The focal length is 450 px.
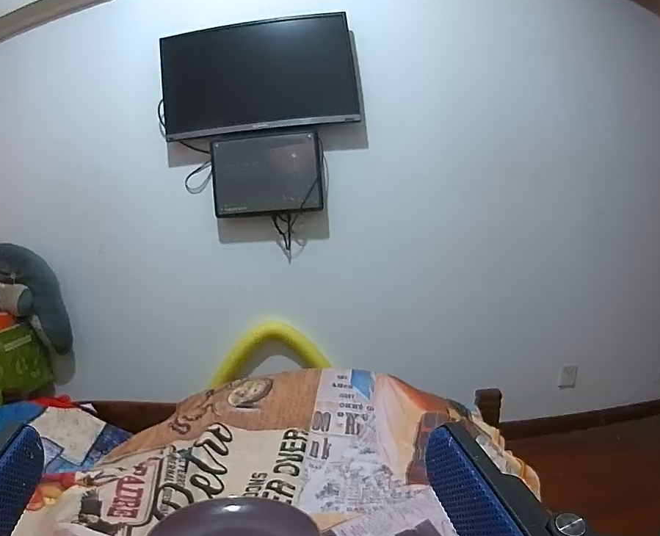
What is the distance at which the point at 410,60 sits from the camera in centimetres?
160.5

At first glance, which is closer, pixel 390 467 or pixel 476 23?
pixel 390 467

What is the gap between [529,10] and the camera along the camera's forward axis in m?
1.572

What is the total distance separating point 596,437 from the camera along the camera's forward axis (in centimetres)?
167.2

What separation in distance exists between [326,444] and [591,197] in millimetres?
1563

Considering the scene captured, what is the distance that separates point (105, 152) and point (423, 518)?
1.735 m

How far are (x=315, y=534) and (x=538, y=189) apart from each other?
1592 millimetres

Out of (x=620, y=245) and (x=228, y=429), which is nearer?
(x=228, y=429)

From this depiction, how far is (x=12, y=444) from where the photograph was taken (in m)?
0.079

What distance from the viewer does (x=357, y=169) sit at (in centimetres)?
164.9

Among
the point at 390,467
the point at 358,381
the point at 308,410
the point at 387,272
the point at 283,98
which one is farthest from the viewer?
the point at 387,272

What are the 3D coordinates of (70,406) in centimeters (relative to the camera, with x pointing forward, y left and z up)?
(107.9, 71.6, -38.7)

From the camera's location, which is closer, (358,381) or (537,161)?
(358,381)

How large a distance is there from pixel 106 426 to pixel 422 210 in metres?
1.285

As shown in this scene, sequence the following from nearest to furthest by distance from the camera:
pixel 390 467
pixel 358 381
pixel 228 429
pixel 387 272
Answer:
pixel 390 467
pixel 228 429
pixel 358 381
pixel 387 272

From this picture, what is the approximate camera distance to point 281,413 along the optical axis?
2.555 feet

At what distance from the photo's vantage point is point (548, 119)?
1.619 metres

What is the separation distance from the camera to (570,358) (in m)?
1.724

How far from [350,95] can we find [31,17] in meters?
1.513

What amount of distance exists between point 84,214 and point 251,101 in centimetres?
82.8

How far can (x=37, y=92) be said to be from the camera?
5.323 ft

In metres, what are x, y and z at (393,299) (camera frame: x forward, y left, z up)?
(1.697, -0.238, -0.113)

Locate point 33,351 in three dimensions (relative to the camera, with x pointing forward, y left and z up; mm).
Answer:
(1570, 1215, -337)
